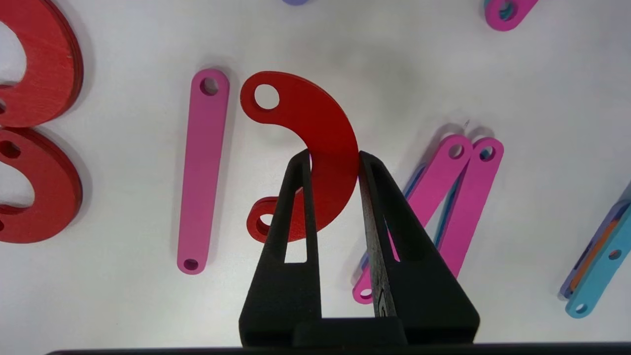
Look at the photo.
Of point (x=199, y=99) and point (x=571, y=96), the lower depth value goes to point (x=199, y=99).
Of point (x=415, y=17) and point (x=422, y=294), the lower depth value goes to point (x=422, y=294).
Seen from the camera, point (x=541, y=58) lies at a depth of seven inches.
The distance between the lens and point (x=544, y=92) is seven inches.
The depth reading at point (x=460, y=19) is six inches.
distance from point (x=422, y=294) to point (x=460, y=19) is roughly six inches
